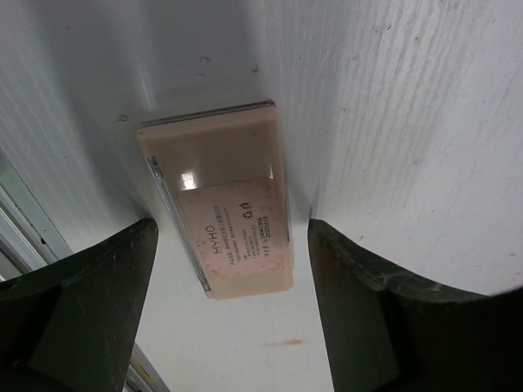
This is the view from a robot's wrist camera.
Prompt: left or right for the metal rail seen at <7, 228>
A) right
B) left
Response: B

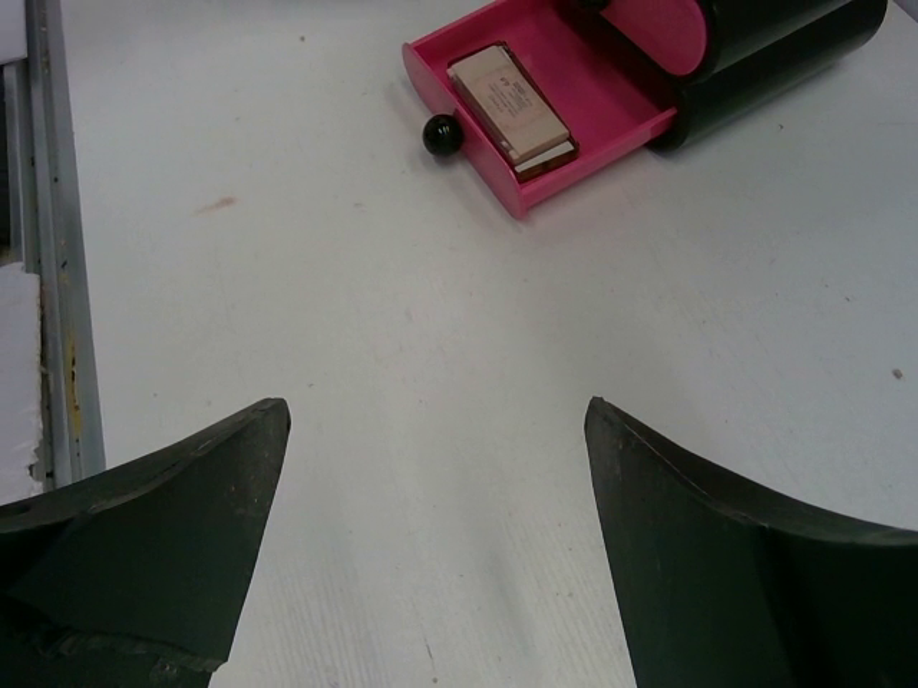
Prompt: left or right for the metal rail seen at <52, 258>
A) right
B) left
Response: B

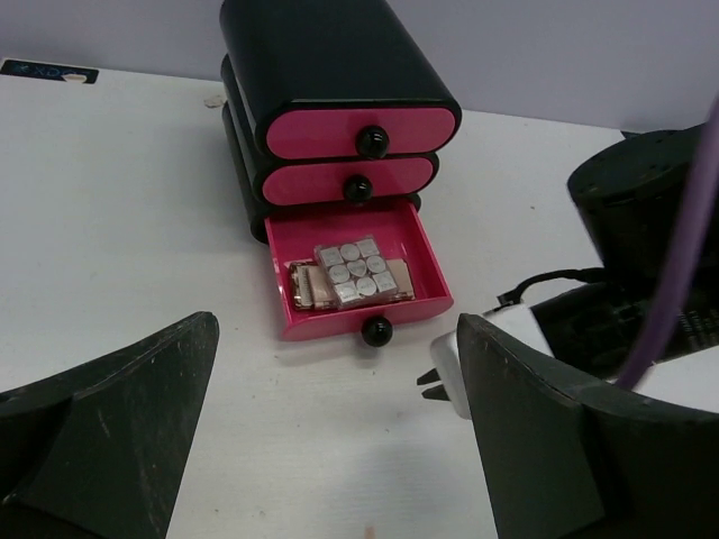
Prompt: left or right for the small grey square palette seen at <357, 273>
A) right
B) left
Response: A

